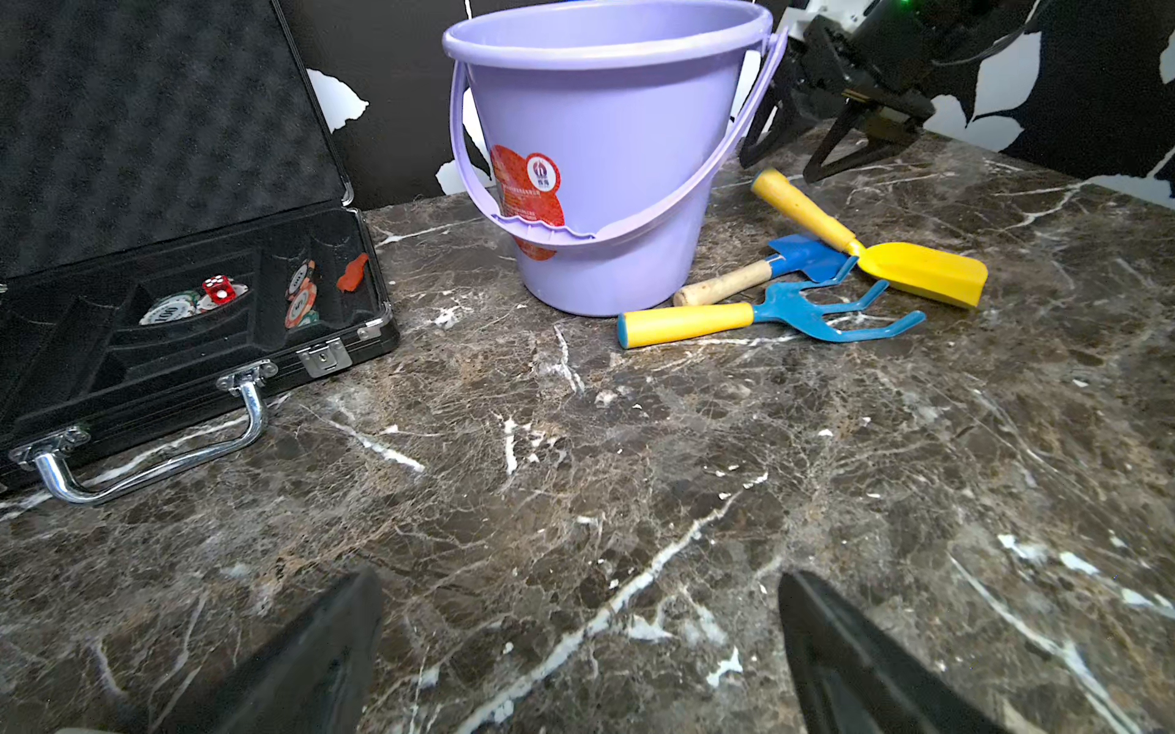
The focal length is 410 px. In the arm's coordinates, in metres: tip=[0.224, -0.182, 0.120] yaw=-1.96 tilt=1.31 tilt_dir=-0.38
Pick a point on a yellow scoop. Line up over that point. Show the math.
Yellow scoop: at (944, 276)
Going straight down, the gripper lands at: (585, 701)
Error right in the image: about 0.291 m
Error up in the image: about 0.246 m
Image right, in the arm's axes = (cos(yaw), sin(yaw)) = (cos(-1.96), sin(-1.96)) = (-0.379, -0.925)
Image up, in the arm's axes = (-sin(yaw), cos(yaw)) = (0.925, -0.379)
Move = error right * image right + error up * image up = 0.291 * (-0.379, -0.925) + 0.246 * (0.925, -0.379) = (0.117, -0.362) m
Target = tip + move = (0.224, -0.182) + (0.117, -0.362) = (0.341, -0.544) m
Distance to move = sqrt(0.117^2 + (-0.362)^2) = 0.380 m
Lined up before moving (within 0.02 m)? 0.380 >= 0.02, so no
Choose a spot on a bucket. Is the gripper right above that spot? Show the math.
Bucket: at (601, 82)
Going straight down, the gripper lands at: (585, 701)
Error right in the image: about 0.015 m
Error up in the image: about 0.207 m
Image right, in the arm's axes = (cos(yaw), sin(yaw)) = (cos(-1.96), sin(-1.96)) = (-0.379, -0.925)
Image up, in the arm's axes = (-sin(yaw), cos(yaw)) = (0.925, -0.379)
Move = error right * image right + error up * image up = 0.015 * (-0.379, -0.925) + 0.207 * (0.925, -0.379) = (0.186, -0.092) m
Target = tip + move = (0.224, -0.182) + (0.186, -0.092) = (0.410, -0.274) m
Distance to move = sqrt(0.186^2 + (-0.092)^2) = 0.208 m
Lined up (within 0.02 m)? 0.208 >= 0.02, so no
